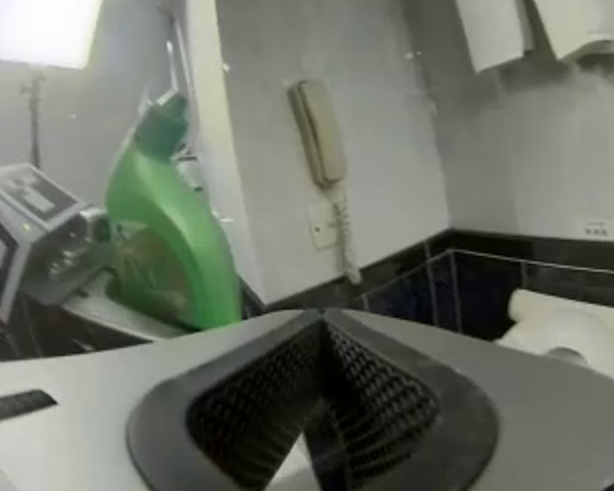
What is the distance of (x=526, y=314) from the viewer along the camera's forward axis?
63.9cm

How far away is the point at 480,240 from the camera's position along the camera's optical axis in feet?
2.530

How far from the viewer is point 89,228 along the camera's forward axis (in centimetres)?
19.9

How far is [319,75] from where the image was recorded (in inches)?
23.62

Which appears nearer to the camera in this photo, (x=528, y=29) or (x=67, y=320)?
(x=67, y=320)

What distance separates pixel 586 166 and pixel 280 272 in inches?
26.28

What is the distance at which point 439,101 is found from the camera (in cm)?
71.8

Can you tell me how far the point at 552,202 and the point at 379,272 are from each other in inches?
17.16

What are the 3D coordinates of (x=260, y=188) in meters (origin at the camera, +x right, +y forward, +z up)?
(-0.092, 0.592, 0.110)

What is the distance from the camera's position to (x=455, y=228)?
2.734 ft

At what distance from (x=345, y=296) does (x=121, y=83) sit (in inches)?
38.79

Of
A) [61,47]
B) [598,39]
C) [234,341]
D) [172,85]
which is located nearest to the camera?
[234,341]

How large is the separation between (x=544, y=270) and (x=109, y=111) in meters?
1.359

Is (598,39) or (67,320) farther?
(598,39)

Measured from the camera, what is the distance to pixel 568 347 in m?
0.424

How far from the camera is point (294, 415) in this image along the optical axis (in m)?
0.105

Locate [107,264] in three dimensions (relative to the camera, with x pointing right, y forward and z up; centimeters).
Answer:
(-14.5, 21.0, -2.1)

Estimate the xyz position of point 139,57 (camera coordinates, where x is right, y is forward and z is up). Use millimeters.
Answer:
(-609, 856, 617)

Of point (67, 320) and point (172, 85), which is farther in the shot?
point (172, 85)

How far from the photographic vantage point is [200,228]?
184 mm

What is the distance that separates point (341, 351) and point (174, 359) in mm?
53

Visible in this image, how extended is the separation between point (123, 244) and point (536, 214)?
0.769 m

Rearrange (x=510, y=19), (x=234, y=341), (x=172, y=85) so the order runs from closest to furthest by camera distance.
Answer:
(x=234, y=341) < (x=510, y=19) < (x=172, y=85)
